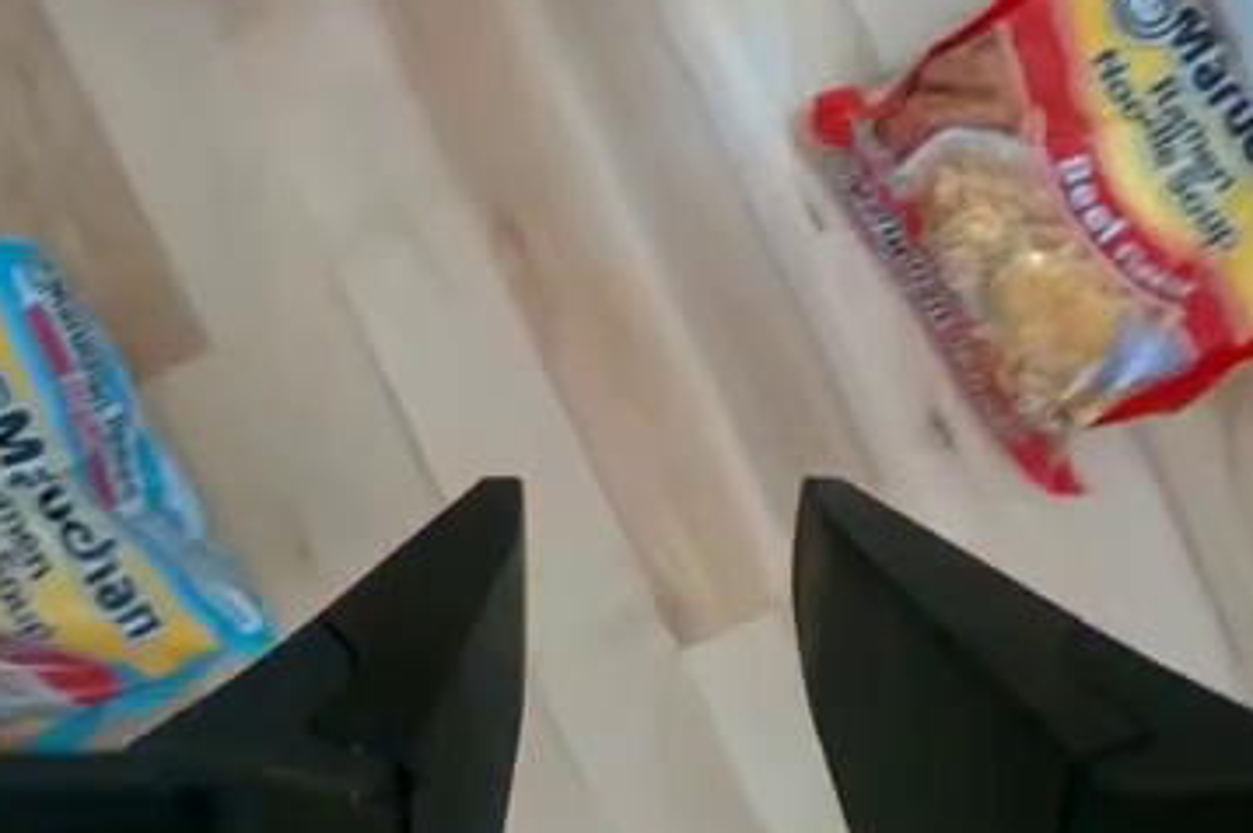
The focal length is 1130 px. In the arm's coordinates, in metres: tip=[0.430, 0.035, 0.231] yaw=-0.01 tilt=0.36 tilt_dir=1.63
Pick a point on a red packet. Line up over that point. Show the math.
Red packet: pixel (1086, 194)
Where the gripper would land: (613, 393)
Gap right in the image ≈ 0.131 m
Gap up in the image ≈ 0.058 m
Image right, in the arm's axes = (cos(yaw), sin(yaw)) = (cos(-0.01), sin(-0.01)) = (1.000, -0.010)
Image up, in the arm's axes = (-sin(yaw), cos(yaw)) = (0.010, 1.000)
Move = gap right × image right + gap up × image up = 0.131 × (1.000, -0.010) + 0.058 × (0.010, 1.000) = (0.132, 0.057) m
New position = tip + move = (0.430, 0.035) + (0.132, 0.057) = (0.562, 0.092) m
Distance to move = √(0.132² + 0.057²) = 0.144 m
Lined up before the move (within 0.02 m)? 0.144 ≥ 0.02, so no
